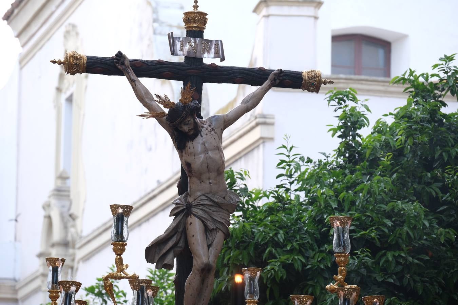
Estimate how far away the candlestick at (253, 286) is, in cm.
1860.9
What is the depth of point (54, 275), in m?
19.547
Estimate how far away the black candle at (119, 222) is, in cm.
1792.2
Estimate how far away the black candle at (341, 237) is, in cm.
1800.0
